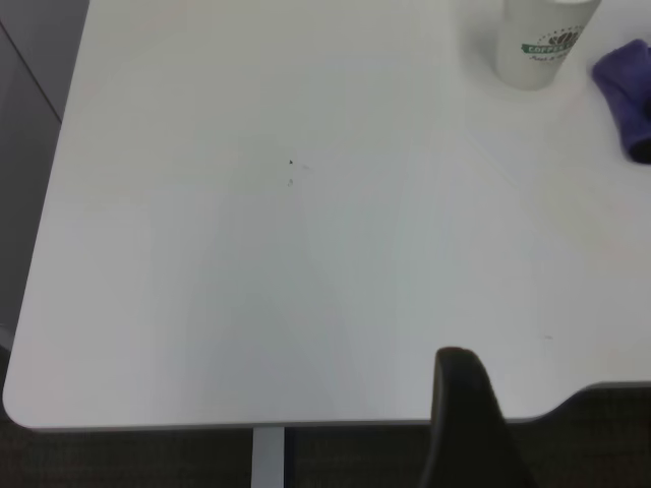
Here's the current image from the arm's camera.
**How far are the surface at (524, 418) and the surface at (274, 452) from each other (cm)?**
roughly 78.9 cm

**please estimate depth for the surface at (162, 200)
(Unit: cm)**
roughly 55.1 cm

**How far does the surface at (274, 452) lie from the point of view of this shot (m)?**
roughly 1.166 m

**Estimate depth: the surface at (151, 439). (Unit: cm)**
roughly 123.9 cm

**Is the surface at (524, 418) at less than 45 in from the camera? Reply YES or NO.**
YES

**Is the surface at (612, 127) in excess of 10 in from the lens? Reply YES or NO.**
YES

